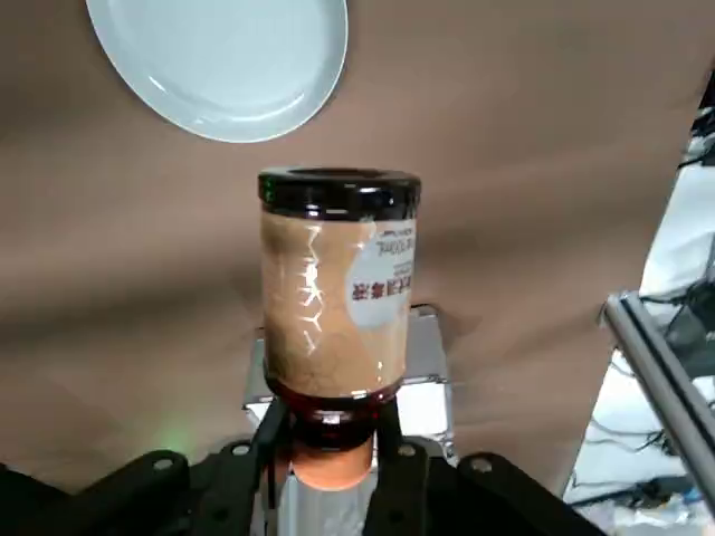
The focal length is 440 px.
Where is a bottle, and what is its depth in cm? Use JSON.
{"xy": [336, 226], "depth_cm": 10.4}
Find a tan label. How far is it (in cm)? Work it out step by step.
Position in the image: (321, 352)
Edge pixels: (264, 303), (408, 311)
Span in the image = sqrt((408 - 264)^2 + (311 - 303)^2) = 144 px
True span ≈ 4.1 cm
Depth = focal length * true span / span in the image = 440 * 4.1 / 144 = 12.5 cm
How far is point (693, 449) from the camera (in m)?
0.44
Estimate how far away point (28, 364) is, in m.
0.64
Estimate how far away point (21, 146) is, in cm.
39.6
